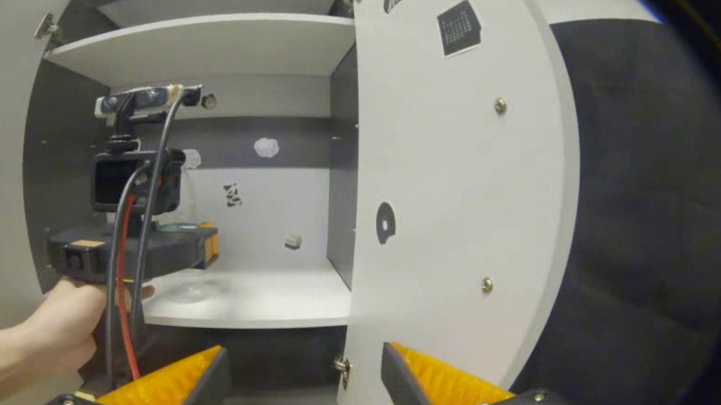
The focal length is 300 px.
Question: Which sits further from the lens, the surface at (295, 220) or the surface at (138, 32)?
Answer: That would be the surface at (295, 220).

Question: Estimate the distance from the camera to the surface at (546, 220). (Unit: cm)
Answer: The camera is 11.1 centimeters from the surface at (546, 220).

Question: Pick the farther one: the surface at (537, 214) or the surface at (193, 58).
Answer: Looks like the surface at (193, 58).

